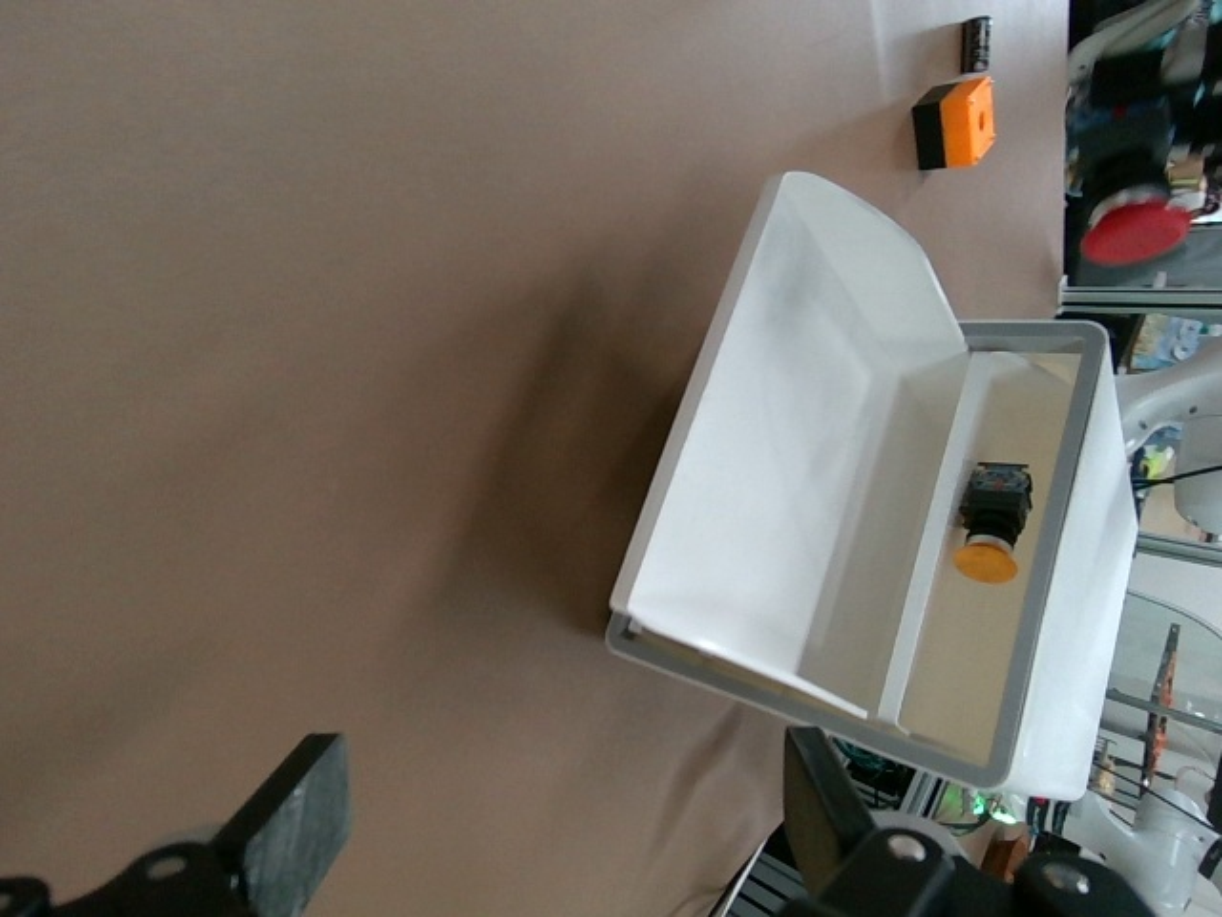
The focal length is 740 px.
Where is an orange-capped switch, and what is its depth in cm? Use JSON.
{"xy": [951, 115], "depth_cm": 81.6}
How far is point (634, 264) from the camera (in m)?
0.536
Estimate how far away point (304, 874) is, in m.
0.129
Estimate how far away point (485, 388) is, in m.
0.454
